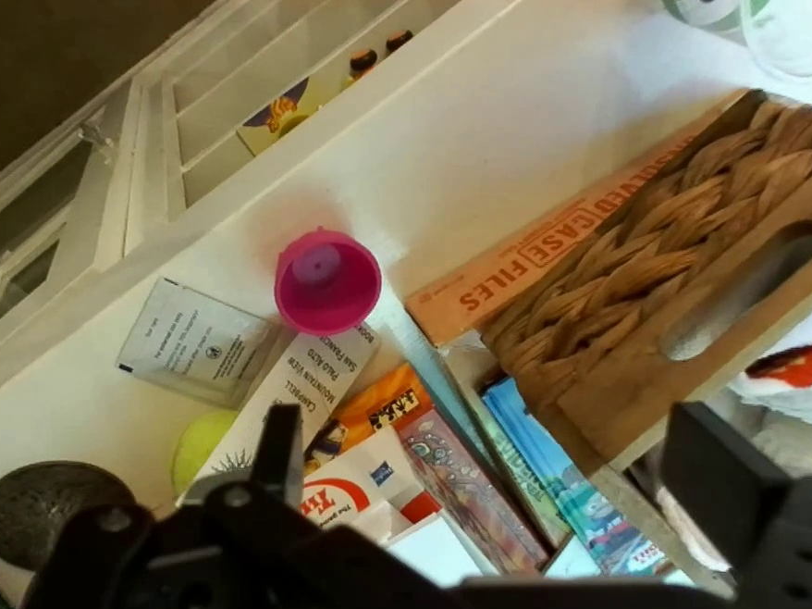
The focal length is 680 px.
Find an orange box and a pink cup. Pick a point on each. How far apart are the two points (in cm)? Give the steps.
Orange box: at (469, 294), depth: about 39.0 cm
Pink cup: at (329, 271), depth: about 39.4 cm
Offset in the image plane: about 8.2 cm
Depth offset = 39.4 - 39.0 = 0.4 cm
Total distance = sqrt(offset in the image plane^2 + depth offset^2) = sqrt(8.2^2 + 0.4^2) = 8.2 cm
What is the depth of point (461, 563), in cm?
36.1
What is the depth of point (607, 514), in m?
0.477
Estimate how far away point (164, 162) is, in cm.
72.9
